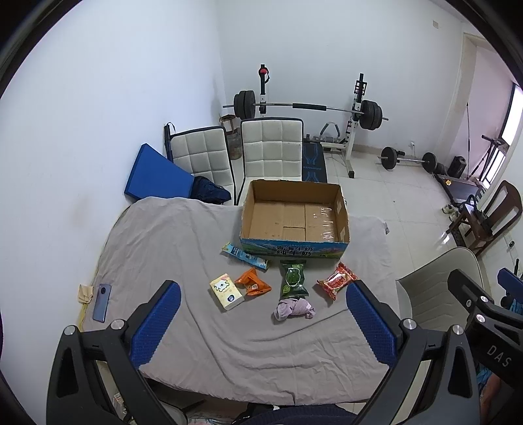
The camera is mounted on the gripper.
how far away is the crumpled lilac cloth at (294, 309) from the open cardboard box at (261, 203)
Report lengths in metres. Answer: 0.426 m
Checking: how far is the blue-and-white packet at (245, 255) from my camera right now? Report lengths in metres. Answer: 0.638 m
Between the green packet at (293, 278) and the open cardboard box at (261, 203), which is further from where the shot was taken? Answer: the open cardboard box
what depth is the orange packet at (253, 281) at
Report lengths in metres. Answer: 0.590 m
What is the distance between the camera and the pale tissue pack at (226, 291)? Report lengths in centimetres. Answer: 55.8 cm
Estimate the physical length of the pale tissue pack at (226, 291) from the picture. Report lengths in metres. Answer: 0.103 m
